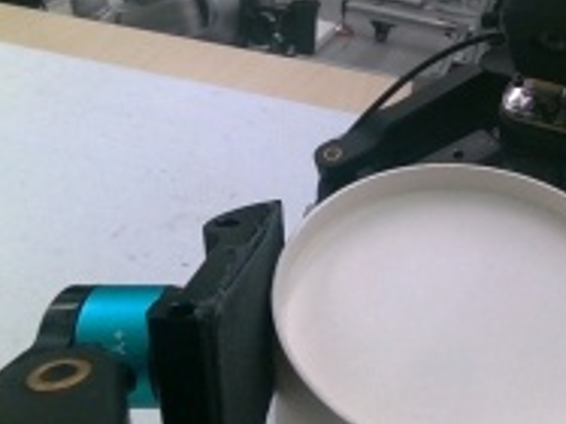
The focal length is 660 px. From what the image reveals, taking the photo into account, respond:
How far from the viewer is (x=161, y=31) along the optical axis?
6.343 feet

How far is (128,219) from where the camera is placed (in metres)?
0.370

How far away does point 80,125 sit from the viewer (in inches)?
17.77

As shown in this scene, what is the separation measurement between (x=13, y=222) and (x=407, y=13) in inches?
87.54

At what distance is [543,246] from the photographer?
8.9 cm

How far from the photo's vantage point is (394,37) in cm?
233.2

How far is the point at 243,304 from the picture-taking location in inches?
3.34

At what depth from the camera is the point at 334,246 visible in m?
0.093

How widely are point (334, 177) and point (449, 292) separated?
9.0 cm

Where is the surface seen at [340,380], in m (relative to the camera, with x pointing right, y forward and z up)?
(0.007, 0.079, -0.020)

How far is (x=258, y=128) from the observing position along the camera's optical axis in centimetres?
45.7

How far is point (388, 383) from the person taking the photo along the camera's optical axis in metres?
0.078

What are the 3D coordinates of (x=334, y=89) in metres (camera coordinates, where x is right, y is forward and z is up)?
(0.042, 0.530, 0.097)

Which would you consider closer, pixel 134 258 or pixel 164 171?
pixel 134 258

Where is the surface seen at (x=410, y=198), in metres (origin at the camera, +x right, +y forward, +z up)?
(0.019, 0.097, 0.002)

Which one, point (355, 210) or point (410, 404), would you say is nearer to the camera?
point (410, 404)

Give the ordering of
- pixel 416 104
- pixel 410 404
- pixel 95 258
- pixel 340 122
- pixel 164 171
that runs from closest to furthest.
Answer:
pixel 410 404
pixel 416 104
pixel 95 258
pixel 164 171
pixel 340 122

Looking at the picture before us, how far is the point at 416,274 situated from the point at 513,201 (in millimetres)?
20

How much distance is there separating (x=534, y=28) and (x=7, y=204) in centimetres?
31.2

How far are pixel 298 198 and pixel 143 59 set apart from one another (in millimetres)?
237

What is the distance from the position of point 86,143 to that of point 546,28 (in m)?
0.344

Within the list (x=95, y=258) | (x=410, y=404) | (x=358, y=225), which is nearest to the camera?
(x=410, y=404)

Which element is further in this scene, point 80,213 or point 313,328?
point 80,213
